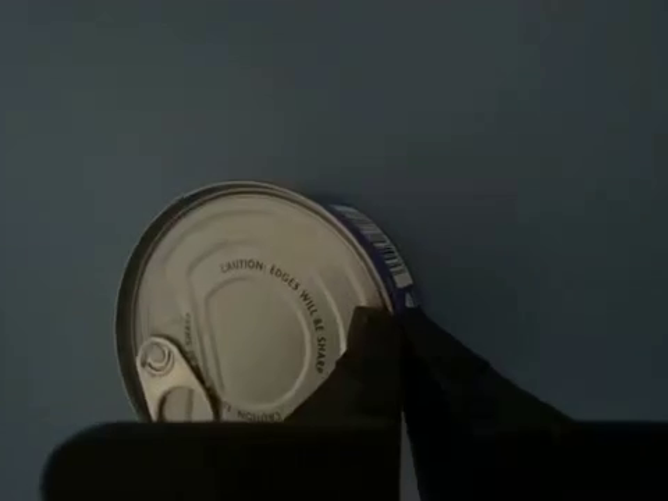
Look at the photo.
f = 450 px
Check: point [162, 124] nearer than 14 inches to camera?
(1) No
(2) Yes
2
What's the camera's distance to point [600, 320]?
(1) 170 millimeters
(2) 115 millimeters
2
